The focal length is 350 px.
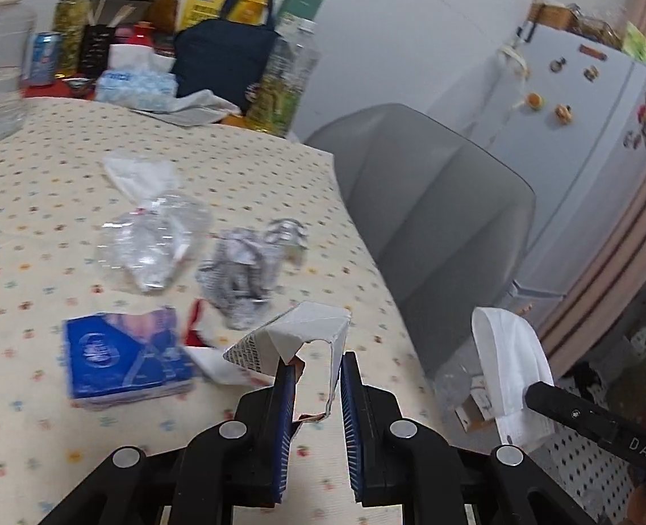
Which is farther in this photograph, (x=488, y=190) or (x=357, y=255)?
(x=488, y=190)

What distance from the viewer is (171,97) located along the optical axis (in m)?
0.497

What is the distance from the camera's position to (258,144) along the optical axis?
0.534m

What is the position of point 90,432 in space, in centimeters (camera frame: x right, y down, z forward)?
(-11.9, 8.6, 13.4)

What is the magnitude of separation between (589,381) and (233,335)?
109.11 inches

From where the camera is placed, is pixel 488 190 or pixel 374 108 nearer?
pixel 488 190

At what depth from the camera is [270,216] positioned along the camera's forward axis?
0.376 metres

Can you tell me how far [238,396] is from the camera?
192mm

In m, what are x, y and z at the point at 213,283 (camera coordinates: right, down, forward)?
(-0.080, 0.015, 0.249)

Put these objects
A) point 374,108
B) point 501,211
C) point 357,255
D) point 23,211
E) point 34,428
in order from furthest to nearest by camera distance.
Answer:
1. point 374,108
2. point 501,211
3. point 357,255
4. point 23,211
5. point 34,428

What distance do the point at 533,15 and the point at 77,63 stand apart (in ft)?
4.806

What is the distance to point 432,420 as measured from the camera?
23.6 centimetres

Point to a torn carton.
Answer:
[292,338]

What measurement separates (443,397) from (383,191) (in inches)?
27.95

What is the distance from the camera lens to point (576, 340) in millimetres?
1104

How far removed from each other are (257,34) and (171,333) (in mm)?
618

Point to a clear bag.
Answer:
(153, 241)

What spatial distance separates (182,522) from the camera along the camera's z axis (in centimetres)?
4.3

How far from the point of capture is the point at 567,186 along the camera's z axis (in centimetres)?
83.2

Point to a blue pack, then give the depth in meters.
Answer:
(125, 361), 0.159 meters
